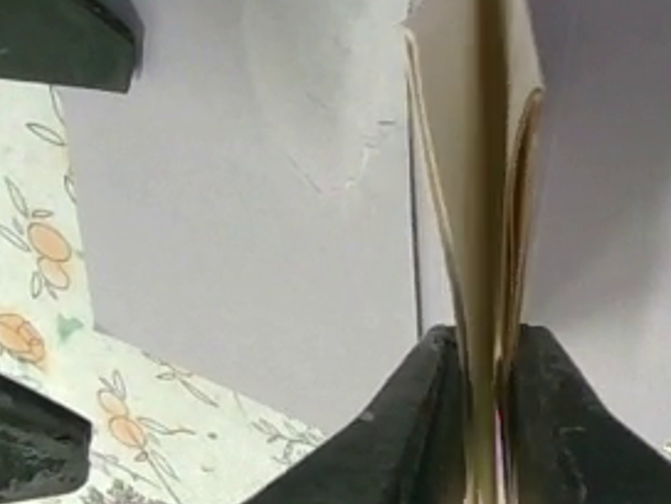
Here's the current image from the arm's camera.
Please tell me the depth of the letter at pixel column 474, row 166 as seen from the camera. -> 0.123 m
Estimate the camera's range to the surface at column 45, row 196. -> 0.263 m
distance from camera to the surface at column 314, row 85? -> 0.199 m
